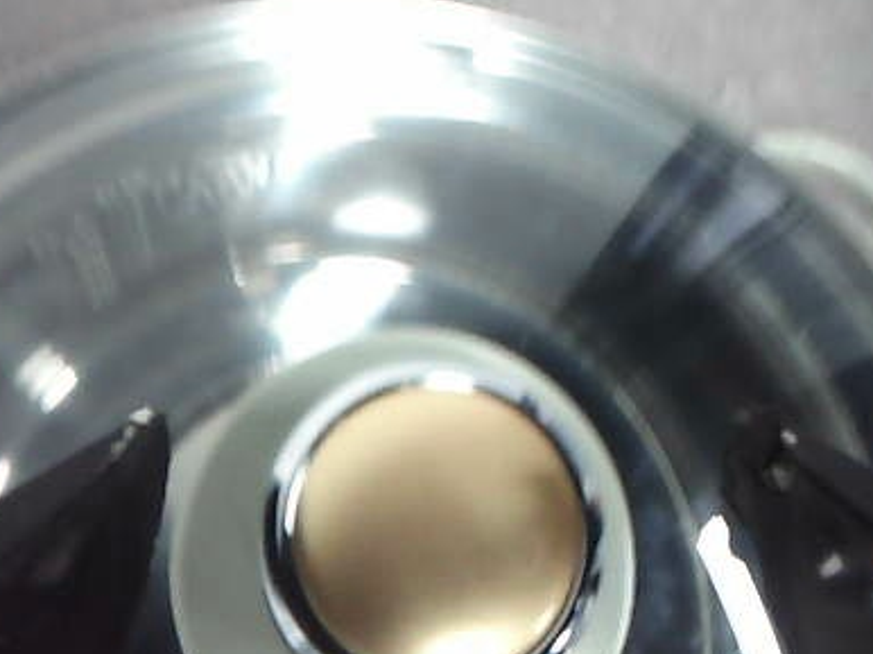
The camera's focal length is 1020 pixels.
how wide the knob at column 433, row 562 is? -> ~3.9 cm
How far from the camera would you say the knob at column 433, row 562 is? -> ~13.4 cm
